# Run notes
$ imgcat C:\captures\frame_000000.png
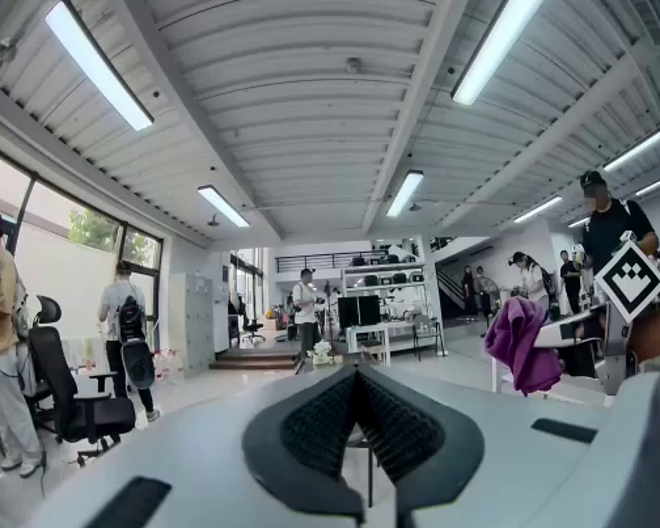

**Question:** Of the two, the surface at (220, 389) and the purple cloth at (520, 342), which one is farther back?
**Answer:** The surface at (220, 389).

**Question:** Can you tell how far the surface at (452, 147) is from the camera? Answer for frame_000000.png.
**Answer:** 2.1m.

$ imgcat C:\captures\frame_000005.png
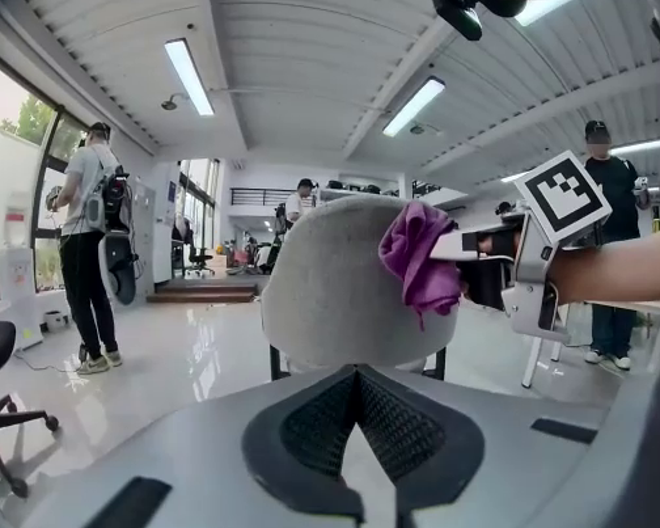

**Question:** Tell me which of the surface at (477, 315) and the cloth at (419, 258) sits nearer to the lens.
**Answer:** The cloth at (419, 258).

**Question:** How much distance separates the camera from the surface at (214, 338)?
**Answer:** 1.7m.

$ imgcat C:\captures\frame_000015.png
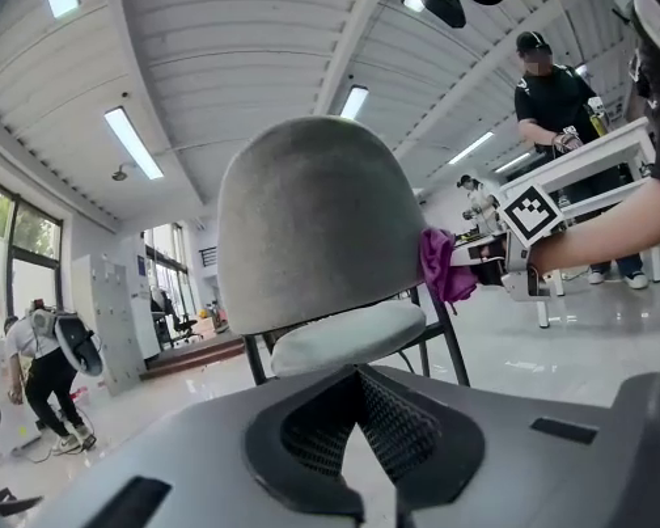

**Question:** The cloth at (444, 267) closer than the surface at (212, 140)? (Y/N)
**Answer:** Y.

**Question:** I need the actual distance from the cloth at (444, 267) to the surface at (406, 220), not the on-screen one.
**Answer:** 0.1m.

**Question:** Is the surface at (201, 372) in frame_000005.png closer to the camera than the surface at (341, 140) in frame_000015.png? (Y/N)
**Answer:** N.

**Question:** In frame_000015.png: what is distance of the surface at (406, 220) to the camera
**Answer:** 0.3m.

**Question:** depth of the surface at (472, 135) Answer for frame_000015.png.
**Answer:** 3.5m.

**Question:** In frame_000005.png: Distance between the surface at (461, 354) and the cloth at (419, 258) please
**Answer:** 1.6m.

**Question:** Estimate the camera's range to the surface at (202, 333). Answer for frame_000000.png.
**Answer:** 3.6m.

